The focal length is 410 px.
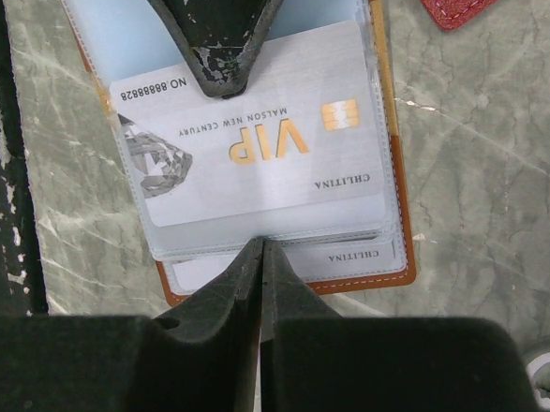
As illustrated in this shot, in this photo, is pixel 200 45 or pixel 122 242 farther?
pixel 122 242

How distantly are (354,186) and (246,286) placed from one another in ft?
0.19

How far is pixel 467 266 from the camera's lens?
0.497 feet

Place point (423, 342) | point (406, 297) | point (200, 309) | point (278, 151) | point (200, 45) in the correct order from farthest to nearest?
1. point (406, 297)
2. point (278, 151)
3. point (200, 45)
4. point (200, 309)
5. point (423, 342)

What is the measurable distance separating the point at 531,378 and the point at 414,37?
132 mm

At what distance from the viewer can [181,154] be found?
0.462 ft

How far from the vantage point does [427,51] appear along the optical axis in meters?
0.13

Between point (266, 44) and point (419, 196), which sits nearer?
point (266, 44)

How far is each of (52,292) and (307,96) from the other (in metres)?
0.15

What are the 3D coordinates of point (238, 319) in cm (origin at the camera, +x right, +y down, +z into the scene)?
(-0.7, 2.1, 7.7)

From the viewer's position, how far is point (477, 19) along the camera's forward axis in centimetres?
12.3

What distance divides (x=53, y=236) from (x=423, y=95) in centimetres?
16.4

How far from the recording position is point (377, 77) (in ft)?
0.41

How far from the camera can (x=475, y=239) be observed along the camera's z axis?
147 mm

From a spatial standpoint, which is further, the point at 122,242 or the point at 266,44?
the point at 122,242

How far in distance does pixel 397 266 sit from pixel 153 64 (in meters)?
0.11

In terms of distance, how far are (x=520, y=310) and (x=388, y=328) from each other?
5.93 inches

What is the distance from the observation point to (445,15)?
4.66 inches

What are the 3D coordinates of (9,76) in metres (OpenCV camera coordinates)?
(-0.105, -0.051, 0.159)

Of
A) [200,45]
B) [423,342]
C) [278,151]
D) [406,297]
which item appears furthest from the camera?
[406,297]

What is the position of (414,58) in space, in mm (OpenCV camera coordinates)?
(45, -48, 130)

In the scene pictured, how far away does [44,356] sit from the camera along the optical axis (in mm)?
32

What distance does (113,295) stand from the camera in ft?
0.61
